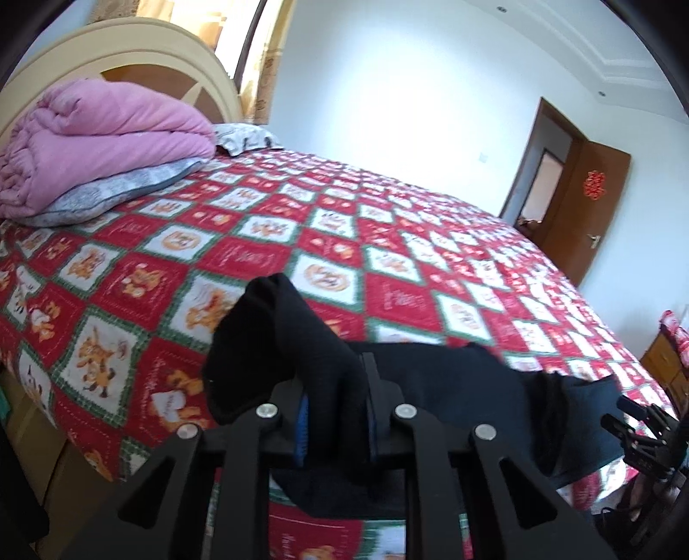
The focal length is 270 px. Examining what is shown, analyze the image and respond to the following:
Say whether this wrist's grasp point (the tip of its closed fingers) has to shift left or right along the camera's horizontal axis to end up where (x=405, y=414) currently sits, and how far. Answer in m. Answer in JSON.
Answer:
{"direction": "right", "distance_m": 0.021}

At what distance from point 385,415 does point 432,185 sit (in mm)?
2575

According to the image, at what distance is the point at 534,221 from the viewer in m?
3.52

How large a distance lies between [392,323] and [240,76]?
1.87 m

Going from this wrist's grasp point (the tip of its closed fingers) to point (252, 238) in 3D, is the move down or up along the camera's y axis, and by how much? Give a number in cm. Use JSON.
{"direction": "up", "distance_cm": 11.0}

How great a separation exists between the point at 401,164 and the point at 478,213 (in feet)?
3.70

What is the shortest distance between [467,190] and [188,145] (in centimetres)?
249.2

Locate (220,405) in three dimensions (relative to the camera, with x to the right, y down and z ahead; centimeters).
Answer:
(-7.1, 6.8, 13.9)

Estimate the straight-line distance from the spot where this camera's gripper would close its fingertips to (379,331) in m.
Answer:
0.14

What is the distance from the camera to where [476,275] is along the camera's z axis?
50.3 cm

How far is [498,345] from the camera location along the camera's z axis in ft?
0.99

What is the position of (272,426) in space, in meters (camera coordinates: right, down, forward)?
(-0.019, 0.039, 0.070)

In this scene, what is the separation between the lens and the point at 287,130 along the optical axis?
1.99m

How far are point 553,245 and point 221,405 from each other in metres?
3.37

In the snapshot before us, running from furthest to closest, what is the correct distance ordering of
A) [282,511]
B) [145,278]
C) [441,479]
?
1. [145,278]
2. [282,511]
3. [441,479]

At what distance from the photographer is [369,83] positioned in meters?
1.73

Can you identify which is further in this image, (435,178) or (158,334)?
(435,178)

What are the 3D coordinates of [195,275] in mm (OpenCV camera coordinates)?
(-150, -20, 251)

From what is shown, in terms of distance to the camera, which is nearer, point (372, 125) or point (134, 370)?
point (134, 370)

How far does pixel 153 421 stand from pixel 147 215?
328mm

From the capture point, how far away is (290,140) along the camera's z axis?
204.9cm

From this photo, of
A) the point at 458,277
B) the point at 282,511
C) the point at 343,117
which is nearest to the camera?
the point at 282,511

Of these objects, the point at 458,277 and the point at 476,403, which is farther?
the point at 458,277

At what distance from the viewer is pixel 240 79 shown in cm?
122.0

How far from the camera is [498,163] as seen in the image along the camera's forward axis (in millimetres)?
2025

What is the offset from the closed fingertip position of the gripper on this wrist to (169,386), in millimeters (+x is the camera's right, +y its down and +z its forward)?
(-129, 36, 33)

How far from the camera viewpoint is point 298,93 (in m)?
1.79
